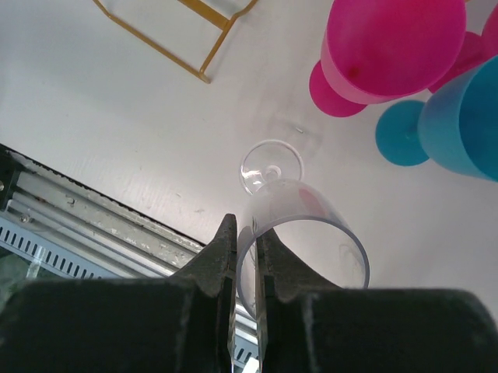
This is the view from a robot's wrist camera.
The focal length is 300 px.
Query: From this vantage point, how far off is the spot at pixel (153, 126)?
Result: About 377 mm.
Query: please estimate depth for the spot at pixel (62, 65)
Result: About 379 mm.
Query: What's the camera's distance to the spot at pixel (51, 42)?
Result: About 377 mm.
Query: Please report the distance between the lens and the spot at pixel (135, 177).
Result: About 386 mm.
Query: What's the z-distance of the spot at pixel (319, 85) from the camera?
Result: About 350 mm.
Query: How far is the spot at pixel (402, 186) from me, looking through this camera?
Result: About 356 mm.
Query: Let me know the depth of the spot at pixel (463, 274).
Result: About 360 mm.
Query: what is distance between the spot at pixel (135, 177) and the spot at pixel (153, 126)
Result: About 68 mm.
